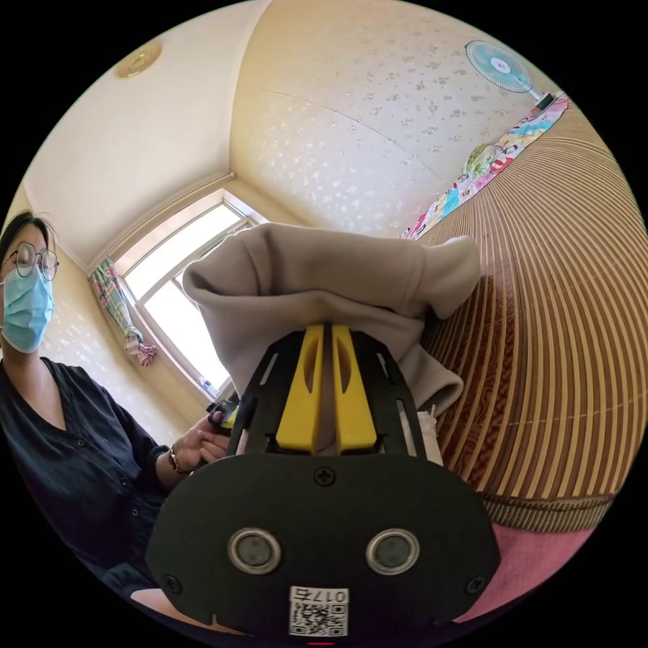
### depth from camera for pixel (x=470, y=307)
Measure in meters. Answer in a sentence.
The range from the camera to pixel (x=470, y=307) is 0.18 m.

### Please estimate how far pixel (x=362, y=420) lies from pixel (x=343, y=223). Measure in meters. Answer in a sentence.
Pixel (x=343, y=223) lies at a distance from pixel (x=362, y=420) of about 2.13 m.

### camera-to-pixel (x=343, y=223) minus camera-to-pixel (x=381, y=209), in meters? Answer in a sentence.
Behind pixel (x=381, y=209), at a greater camera distance, sits pixel (x=343, y=223), by 0.35 m.

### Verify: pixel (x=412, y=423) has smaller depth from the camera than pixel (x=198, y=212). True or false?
True

